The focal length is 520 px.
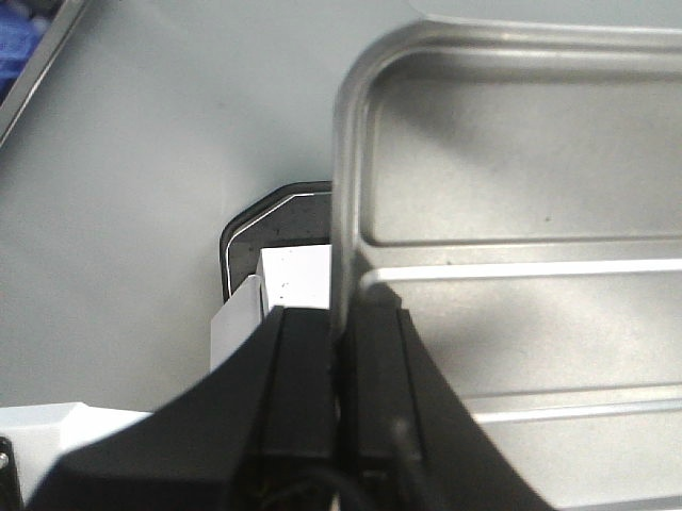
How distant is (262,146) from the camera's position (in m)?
0.967

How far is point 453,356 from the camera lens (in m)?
0.147

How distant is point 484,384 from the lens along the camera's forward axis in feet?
0.504

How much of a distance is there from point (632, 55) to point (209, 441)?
11.6cm

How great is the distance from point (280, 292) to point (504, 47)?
73.3cm

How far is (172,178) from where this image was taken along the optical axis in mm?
967

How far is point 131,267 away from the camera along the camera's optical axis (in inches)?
39.42

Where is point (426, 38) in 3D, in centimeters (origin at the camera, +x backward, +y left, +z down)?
(-10.7, -2.0, -3.9)

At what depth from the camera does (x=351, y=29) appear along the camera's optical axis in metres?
1.026

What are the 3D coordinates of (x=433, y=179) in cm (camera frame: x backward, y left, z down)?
(-12.3, -2.4, -1.2)

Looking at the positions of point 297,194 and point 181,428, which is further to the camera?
point 297,194

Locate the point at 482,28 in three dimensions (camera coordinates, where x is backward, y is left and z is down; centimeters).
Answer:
(-10.7, -3.1, -4.1)

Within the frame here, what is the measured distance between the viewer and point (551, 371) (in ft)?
0.489

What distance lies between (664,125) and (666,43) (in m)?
0.021

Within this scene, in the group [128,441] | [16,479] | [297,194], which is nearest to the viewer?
[128,441]

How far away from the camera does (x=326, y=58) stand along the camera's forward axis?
1018 millimetres

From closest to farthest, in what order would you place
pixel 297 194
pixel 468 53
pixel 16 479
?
1. pixel 468 53
2. pixel 16 479
3. pixel 297 194

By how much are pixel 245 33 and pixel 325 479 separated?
0.969 metres

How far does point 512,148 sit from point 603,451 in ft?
0.370

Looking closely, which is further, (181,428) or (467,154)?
(467,154)

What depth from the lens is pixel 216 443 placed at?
69 mm

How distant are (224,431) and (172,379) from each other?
1.140 meters

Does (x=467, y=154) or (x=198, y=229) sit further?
(x=198, y=229)
